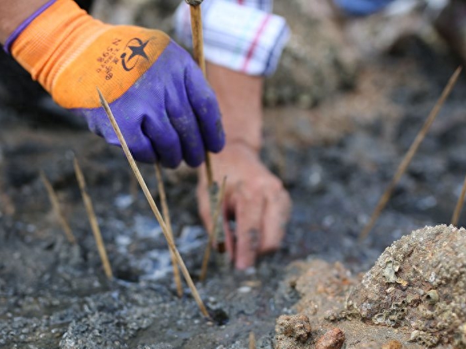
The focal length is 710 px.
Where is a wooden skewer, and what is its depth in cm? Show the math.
Pixel: (153, 205)
Opposite edges: (96, 87), (208, 318)
Size in the image = √((208 - 96)² + (318 - 87)²) = 257 px
Actual size ≈ 20.0 cm
Depth = focal length · actual size / size in the image = 710 · 20.0 / 257 = 55.3 cm
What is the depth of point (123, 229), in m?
0.763
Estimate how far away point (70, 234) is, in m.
0.721
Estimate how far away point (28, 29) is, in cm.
62.9
